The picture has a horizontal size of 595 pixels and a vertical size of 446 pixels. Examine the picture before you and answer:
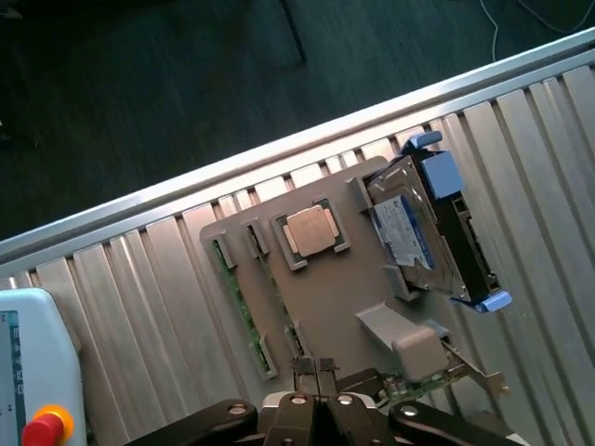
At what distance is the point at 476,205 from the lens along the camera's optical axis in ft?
1.285

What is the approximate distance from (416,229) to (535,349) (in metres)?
0.245

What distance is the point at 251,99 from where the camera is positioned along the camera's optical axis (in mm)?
1251

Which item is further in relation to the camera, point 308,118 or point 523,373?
point 308,118

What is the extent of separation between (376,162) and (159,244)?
24.2cm

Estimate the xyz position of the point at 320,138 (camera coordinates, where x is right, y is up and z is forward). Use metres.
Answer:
(0.025, 0.094, 0.390)

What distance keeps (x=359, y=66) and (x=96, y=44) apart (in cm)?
91.3

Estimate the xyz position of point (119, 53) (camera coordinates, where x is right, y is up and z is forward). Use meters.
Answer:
(-0.610, 0.599, 1.247)

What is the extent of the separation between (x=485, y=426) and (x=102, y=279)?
0.406 metres

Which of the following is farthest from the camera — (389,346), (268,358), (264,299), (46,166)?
(46,166)

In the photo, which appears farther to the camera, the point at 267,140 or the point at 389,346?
the point at 267,140

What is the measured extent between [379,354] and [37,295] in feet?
1.086

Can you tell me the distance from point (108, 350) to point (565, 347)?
1.578 ft

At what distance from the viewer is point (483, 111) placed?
1.301ft

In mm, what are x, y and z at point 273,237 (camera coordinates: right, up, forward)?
(-23, -10, 373)

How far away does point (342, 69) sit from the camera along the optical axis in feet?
4.179

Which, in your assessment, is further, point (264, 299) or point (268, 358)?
point (264, 299)

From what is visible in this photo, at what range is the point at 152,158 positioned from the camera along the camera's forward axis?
122.2cm

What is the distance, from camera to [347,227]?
14.79 inches

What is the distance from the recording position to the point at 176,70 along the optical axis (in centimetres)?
124.9

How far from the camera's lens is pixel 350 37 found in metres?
1.285

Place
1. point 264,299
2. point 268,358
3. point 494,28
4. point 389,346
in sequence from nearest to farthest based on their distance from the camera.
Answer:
point 389,346 < point 268,358 < point 264,299 < point 494,28

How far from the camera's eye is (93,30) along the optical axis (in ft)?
4.105
